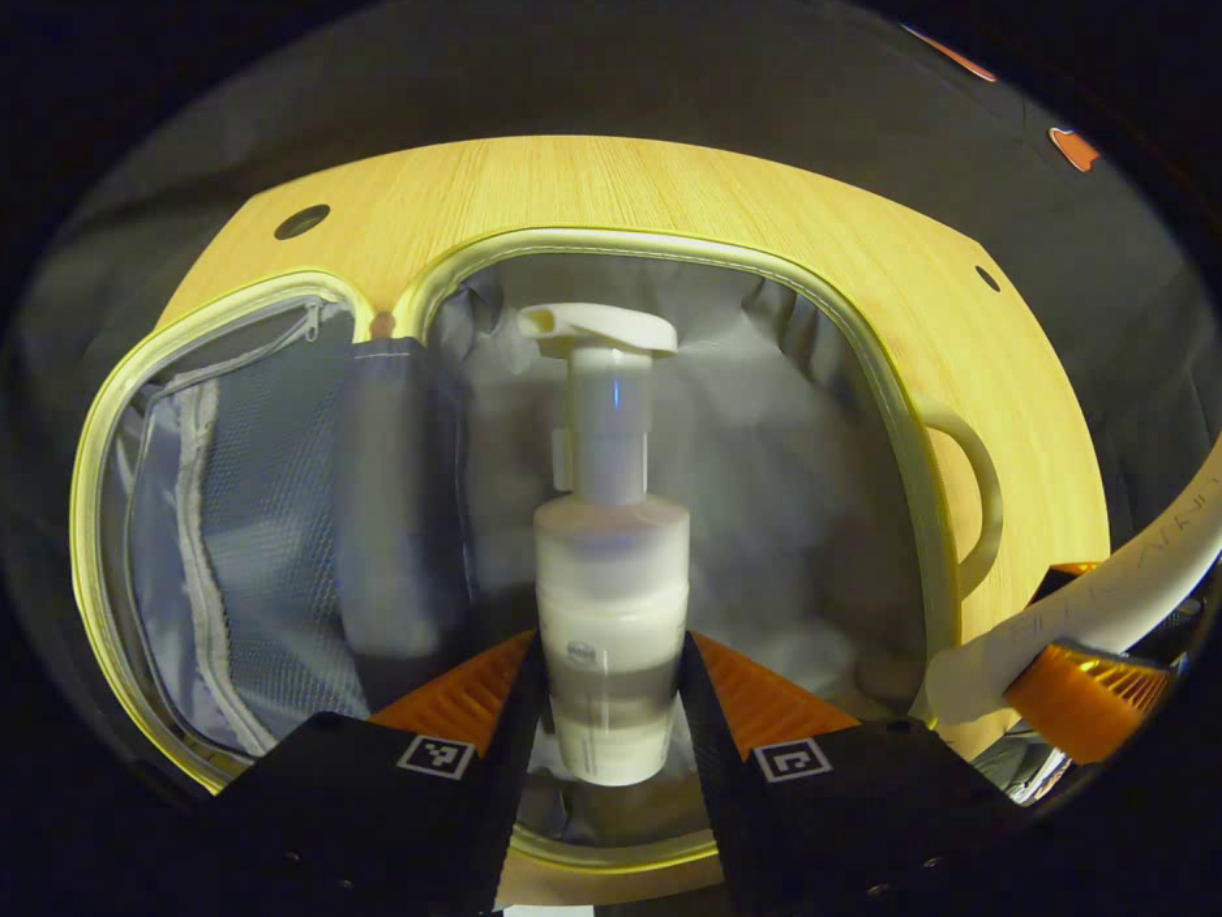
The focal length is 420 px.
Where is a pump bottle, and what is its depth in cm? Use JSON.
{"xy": [607, 581], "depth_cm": 10.2}
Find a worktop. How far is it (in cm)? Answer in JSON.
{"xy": [616, 191], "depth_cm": 30.4}
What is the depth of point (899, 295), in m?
0.32
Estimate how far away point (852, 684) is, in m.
0.17
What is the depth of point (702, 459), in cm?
21.5
